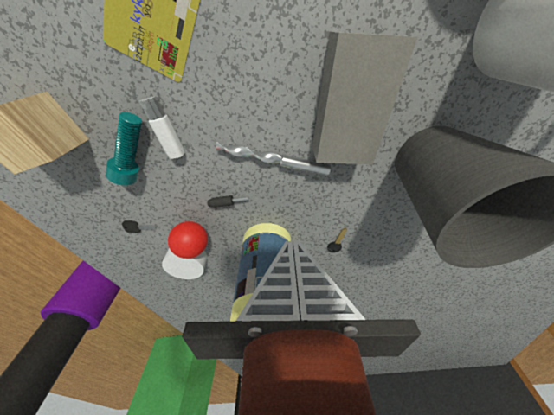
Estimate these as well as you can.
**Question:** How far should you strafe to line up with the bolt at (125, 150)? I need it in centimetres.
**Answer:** 13.6 centimetres left

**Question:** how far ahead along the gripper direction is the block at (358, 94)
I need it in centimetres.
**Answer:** 8.1 centimetres

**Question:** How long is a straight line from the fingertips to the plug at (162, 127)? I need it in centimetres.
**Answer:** 14.7 centimetres

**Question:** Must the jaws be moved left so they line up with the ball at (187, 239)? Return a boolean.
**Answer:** true

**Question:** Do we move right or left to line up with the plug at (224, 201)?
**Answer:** left

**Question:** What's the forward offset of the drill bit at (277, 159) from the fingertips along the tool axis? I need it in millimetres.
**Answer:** 103 millimetres

